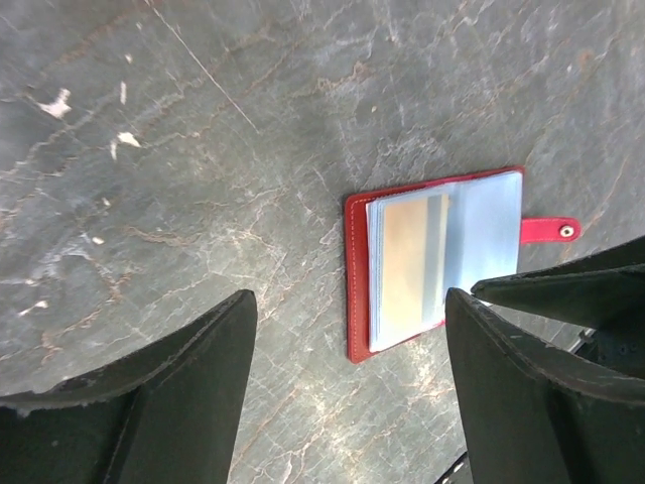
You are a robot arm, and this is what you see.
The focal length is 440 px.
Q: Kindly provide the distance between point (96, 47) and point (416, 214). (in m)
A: 0.174 m
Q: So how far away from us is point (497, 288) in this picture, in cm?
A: 23.0 cm
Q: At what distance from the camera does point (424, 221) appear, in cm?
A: 25.9 cm
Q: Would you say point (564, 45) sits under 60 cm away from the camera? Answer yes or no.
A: yes
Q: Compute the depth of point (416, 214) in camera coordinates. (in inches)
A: 10.0 in
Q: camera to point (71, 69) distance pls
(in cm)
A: 16.3 cm
